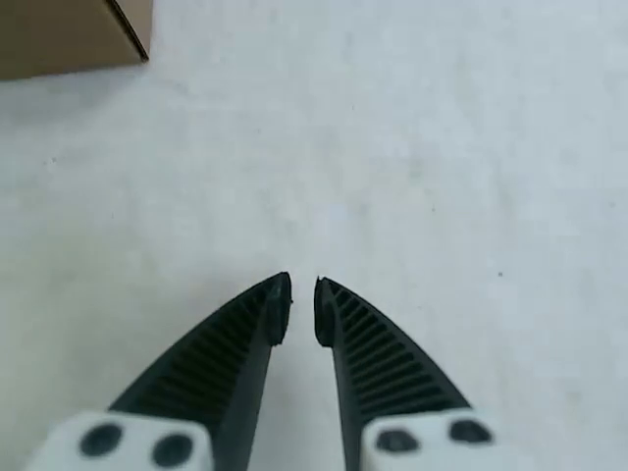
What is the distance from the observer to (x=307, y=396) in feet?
0.516

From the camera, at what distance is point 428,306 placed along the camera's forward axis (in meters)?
0.163

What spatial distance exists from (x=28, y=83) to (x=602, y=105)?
258 millimetres

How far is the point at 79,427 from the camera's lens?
7.3 centimetres

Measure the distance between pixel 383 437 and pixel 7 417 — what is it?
160 mm

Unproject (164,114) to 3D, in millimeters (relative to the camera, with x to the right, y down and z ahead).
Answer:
(-72, -55, 201)

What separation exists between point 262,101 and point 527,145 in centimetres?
11.3

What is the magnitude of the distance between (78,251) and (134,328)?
1.67 inches

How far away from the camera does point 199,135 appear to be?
19.4 centimetres

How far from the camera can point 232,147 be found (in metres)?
0.189

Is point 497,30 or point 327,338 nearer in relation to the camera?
point 327,338

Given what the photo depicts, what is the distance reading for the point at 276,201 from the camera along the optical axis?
18.0cm

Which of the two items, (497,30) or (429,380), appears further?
(497,30)

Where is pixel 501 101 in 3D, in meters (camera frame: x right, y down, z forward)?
(0.075, -0.057, 0.187)

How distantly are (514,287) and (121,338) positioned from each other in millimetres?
150

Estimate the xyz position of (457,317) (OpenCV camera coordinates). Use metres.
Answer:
(0.049, 0.030, 0.161)

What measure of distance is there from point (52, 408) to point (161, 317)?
5.1 centimetres

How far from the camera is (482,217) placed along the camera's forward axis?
173 millimetres

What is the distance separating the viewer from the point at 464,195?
17.5 cm

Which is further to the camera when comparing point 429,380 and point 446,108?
point 446,108

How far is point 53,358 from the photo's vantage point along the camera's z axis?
17.2 cm
